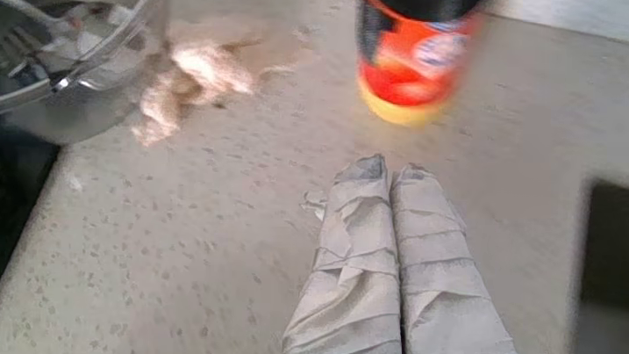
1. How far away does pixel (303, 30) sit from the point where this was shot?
35.0 cm
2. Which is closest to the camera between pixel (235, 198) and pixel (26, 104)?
pixel (26, 104)
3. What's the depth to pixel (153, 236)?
29.6 cm
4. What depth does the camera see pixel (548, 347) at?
26.5 cm
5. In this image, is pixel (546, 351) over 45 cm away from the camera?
no
